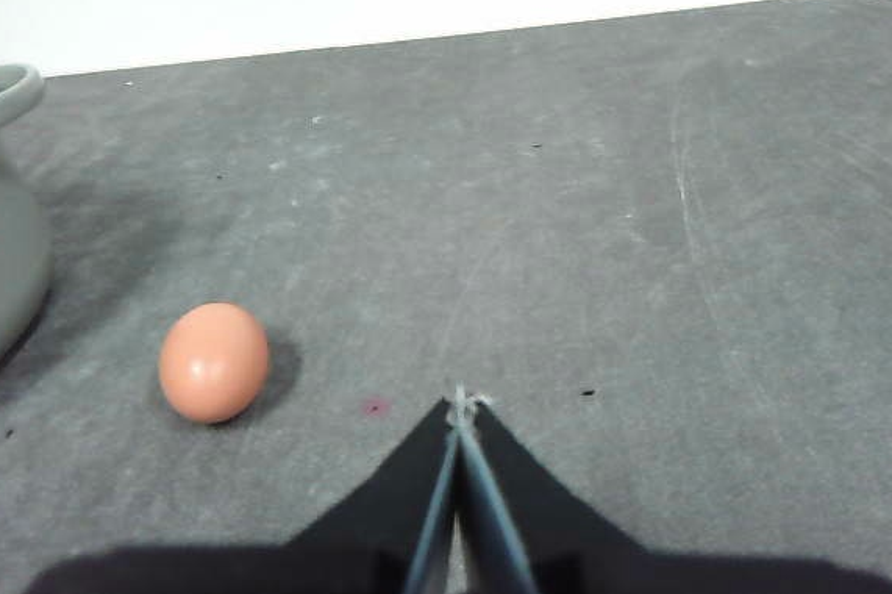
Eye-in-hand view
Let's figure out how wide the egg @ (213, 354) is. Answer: 4.8 cm.
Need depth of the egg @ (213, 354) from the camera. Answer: 28.3 cm.
